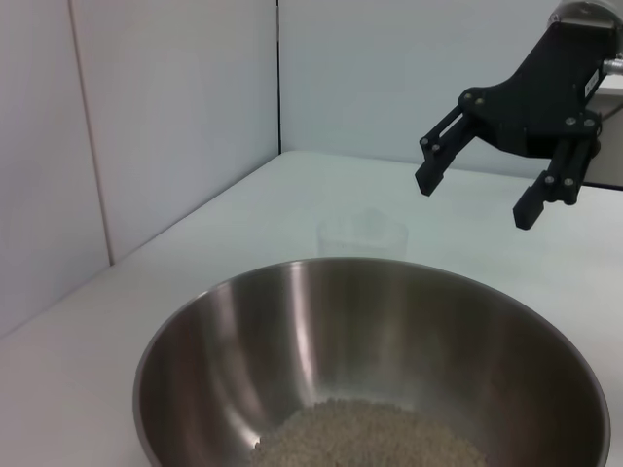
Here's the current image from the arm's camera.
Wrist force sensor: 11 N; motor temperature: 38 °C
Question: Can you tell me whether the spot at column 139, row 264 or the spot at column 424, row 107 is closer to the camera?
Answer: spot at column 139, row 264

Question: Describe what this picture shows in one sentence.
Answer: A shiny metal bowl holding a pale, grainy material sits on a white surface, with a clear cup behind it and a black robot gripper at the upper right.

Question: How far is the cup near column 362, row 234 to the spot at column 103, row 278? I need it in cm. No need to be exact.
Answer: 26

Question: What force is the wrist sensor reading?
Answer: 11 N

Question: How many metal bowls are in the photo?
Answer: There is one metal bowl.

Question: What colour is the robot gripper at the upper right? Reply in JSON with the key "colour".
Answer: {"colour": "black"}

